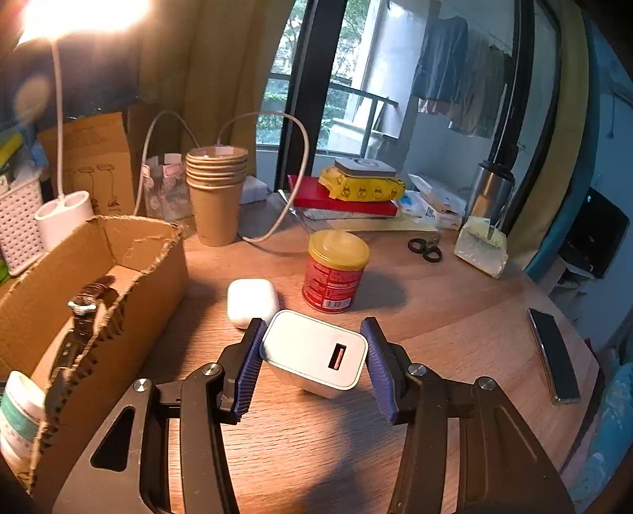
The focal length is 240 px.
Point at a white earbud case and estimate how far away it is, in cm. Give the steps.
Location: (253, 301)
Endpoints: (226, 304), (278, 304)
Size in the image = 278 − 226 = 52 px
Real size ≈ 4.5 cm
Distance from the camera = focal length × real size ÷ size in the image = 240 × 4.5 ÷ 52 = 20.8 cm
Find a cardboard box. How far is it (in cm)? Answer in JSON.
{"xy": [158, 269], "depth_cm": 15.2}
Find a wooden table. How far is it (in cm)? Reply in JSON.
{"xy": [455, 301], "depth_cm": 27.0}
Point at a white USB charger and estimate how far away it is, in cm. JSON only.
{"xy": [315, 352], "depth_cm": 10.2}
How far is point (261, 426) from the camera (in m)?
0.133
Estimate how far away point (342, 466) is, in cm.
11.6
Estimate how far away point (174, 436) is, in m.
0.110
